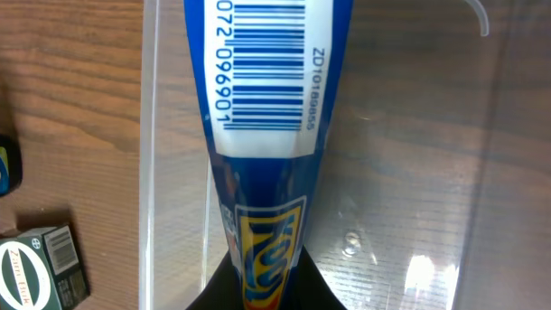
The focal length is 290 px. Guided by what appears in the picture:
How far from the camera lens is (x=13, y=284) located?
21.1cm

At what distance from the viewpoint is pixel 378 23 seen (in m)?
0.15

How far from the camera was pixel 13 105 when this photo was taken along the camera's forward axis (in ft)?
0.72

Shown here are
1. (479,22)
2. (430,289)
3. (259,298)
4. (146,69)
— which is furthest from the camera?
(146,69)

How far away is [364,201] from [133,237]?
0.16 meters

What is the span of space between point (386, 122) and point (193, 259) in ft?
0.50

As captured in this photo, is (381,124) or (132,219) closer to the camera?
(381,124)

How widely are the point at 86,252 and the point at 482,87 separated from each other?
28.5 cm

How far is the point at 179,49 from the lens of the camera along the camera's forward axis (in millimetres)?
182

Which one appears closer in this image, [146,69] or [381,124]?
[381,124]

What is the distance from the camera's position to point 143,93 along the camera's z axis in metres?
0.19

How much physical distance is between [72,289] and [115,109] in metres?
0.14

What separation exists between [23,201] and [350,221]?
0.26 m

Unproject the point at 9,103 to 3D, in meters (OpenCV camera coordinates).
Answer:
(-0.209, -0.040, 0.221)

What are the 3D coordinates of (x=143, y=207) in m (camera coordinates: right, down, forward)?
(-0.094, 0.037, 0.205)

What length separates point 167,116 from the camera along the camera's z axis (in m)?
0.19

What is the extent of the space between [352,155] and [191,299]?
0.495 feet

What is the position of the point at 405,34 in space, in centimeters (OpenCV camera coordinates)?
(6.7, -6.2, 15.1)

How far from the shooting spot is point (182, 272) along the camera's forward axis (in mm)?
204

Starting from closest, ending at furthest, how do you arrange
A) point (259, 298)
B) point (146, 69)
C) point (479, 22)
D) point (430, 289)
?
point (259, 298) → point (479, 22) → point (430, 289) → point (146, 69)

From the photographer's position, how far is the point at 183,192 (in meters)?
0.20

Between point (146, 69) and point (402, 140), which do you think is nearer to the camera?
point (402, 140)

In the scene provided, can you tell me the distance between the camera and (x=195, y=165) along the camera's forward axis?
0.625 ft
